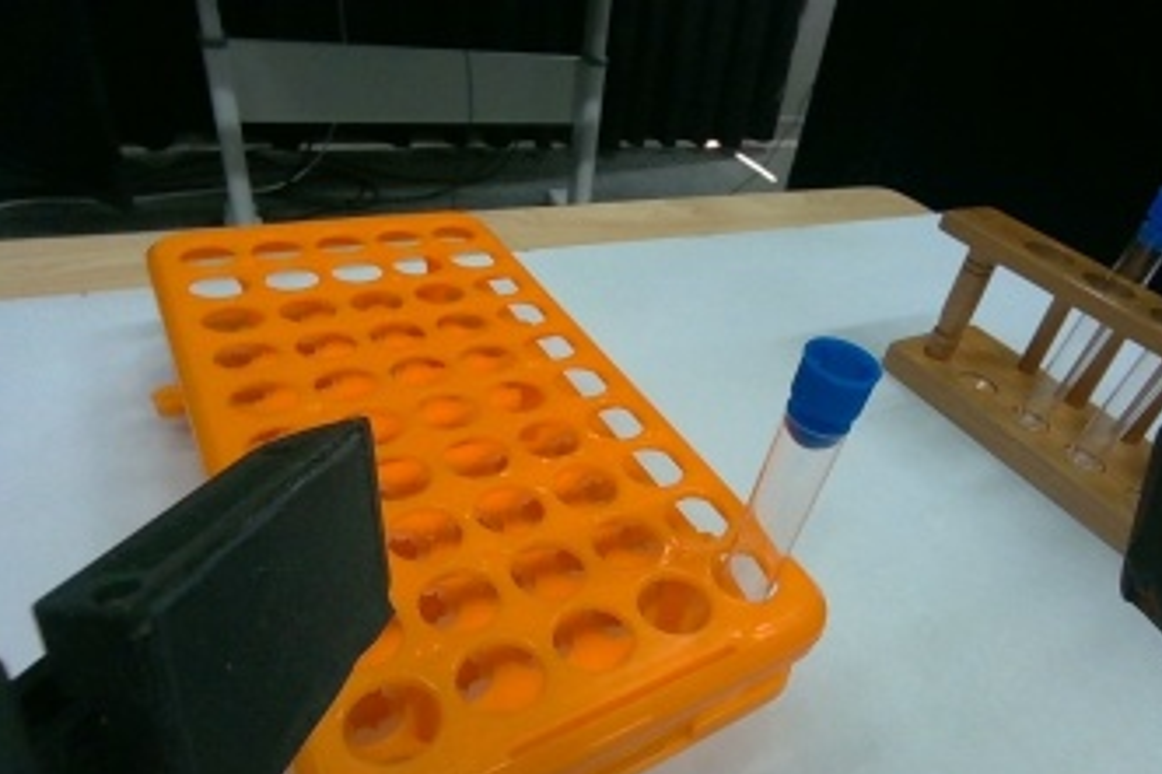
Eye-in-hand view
The horizontal direction the orange rack at (x=575, y=649) must move in the image to reach the blue-capped test tube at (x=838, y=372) is right.
The vertical direction in the picture that takes the orange rack at (x=575, y=649) to the blue-capped test tube is up.
Which way the wooden rack at (x=953, y=362) moves to reach the orange rack at (x=575, y=649), left or right in the image: left.
Along the camera's depth axis, the blue-capped test tube relative to the wooden rack at (x=953, y=362) is closer.
